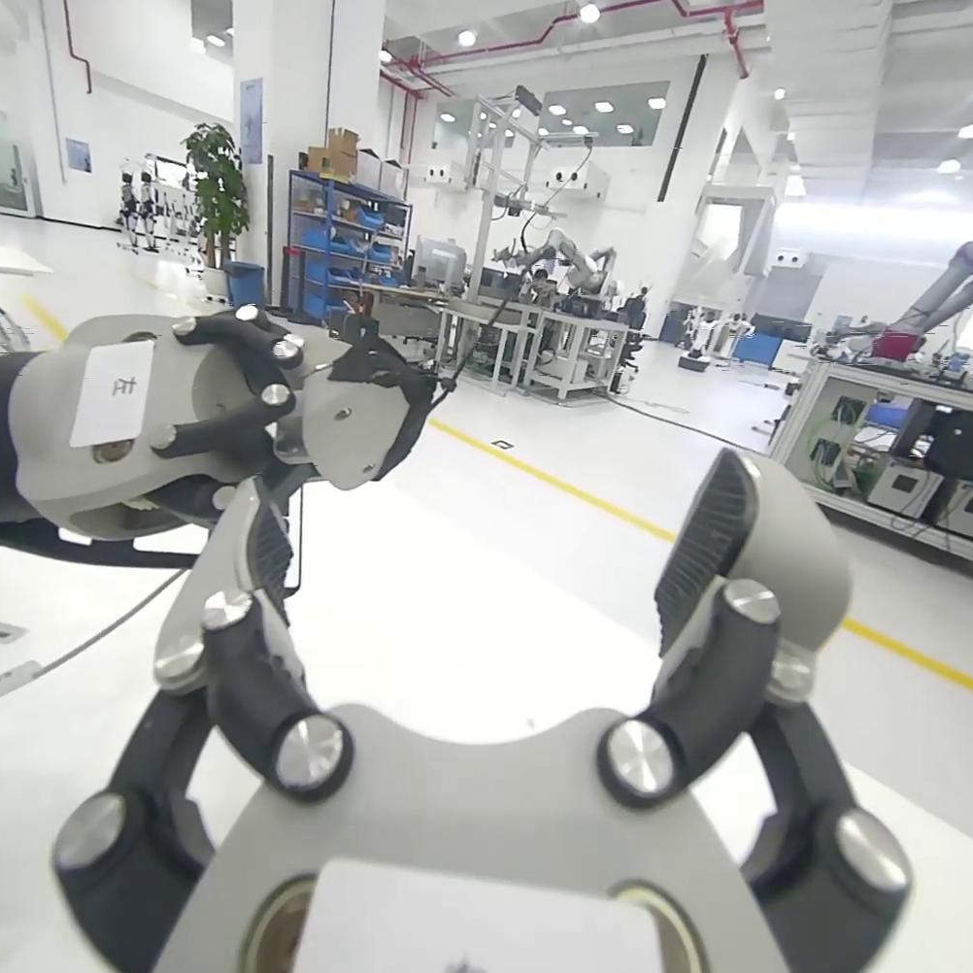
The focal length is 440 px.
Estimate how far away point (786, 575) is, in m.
0.074
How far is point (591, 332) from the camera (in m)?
4.087
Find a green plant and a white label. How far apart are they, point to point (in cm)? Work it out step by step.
Green plant: pixel (215, 159), depth ≈ 434.6 cm
White label: pixel (116, 373), depth ≈ 13.9 cm
Offset across the image ≈ 383.5 cm
Depth offset = 434.6 - 13.9 = 420.7 cm
Straight-line distance = sqrt(offset across the image^2 + depth offset^2) = sqrt(383.5^2 + 420.7^2) = 569.3 cm
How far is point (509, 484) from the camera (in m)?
2.320
